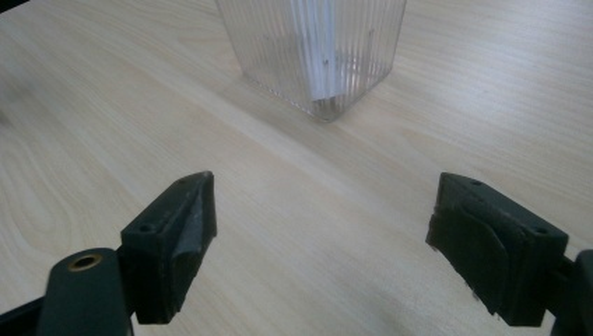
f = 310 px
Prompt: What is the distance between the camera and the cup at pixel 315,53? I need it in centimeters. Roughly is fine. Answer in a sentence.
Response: Measured from the camera, the cup at pixel 315,53 is 17 centimeters away.

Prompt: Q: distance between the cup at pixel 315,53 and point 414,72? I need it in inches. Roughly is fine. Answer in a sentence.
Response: The cup at pixel 315,53 and point 414,72 sit about 4 inches from each other.

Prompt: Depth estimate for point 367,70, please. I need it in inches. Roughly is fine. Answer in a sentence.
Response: Measured from the camera, point 367,70 is 8 inches away.

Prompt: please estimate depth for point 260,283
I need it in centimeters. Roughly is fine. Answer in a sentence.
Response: In camera coordinates, point 260,283 has a depth of 15 centimeters.

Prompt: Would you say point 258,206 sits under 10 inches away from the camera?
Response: yep

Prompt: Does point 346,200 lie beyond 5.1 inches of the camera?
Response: yep

